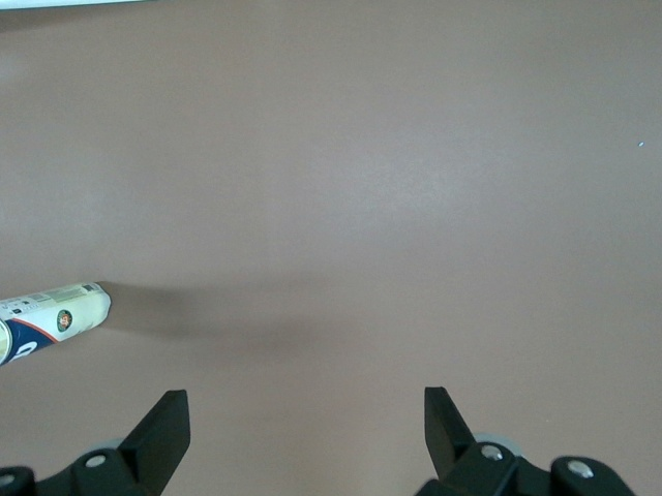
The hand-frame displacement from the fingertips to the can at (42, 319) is 0.323 metres to the left, 0.056 metres down and 0.293 metres forward.
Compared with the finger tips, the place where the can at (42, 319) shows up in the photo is higher.
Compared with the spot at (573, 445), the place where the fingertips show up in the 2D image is higher.
